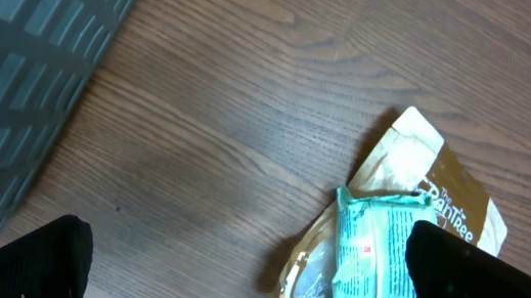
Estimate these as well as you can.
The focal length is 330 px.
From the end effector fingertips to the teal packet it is 18.9 centimetres.
